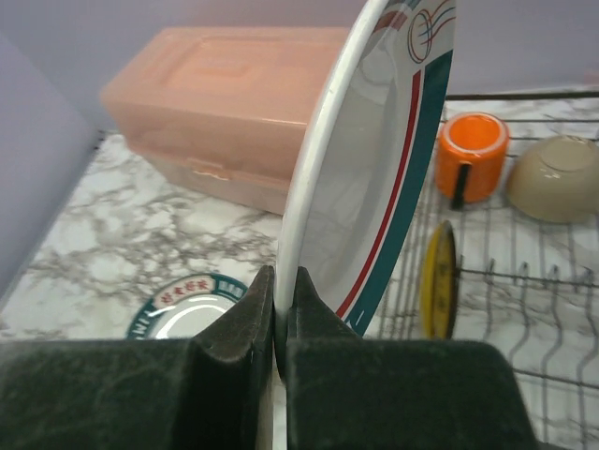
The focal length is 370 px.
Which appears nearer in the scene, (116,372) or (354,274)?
(116,372)

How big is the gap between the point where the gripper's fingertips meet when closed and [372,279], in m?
0.089

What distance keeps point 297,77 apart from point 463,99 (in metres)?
0.354

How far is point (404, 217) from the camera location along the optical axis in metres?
0.238

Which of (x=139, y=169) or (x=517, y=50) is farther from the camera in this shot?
(x=139, y=169)

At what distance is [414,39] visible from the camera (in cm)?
17.0

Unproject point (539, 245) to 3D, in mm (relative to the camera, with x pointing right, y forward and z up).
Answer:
(304, 465, -23)

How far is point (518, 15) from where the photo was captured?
524mm

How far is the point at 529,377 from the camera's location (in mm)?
392

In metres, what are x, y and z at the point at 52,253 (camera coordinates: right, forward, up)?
(-0.487, 0.711, -0.052)

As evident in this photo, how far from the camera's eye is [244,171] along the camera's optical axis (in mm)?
509

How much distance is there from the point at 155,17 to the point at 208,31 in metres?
0.150

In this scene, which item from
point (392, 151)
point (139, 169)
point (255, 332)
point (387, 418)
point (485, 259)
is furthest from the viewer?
point (139, 169)

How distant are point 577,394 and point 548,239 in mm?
184

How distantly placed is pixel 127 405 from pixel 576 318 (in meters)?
0.507

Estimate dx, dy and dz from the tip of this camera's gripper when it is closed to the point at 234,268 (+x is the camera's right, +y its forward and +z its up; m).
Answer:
(-0.099, 0.426, -0.045)

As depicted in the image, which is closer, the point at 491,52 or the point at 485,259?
the point at 485,259

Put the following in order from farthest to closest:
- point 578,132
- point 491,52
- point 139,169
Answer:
point 139,169 → point 491,52 → point 578,132

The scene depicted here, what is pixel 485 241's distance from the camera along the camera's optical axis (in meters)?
0.488

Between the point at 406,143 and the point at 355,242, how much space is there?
0.217 ft

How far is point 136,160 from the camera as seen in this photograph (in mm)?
800

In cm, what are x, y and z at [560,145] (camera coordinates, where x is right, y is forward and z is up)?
(30.9, 43.4, 9.7)

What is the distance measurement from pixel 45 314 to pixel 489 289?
70.6cm

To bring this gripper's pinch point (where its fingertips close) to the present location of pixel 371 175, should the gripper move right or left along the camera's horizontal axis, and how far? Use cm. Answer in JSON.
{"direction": "right", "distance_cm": 4.3}

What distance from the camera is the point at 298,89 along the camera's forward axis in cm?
42.8

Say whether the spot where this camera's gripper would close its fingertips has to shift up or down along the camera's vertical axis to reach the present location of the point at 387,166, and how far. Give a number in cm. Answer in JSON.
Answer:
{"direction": "up", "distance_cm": 5.3}

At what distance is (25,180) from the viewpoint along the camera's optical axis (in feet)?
2.529
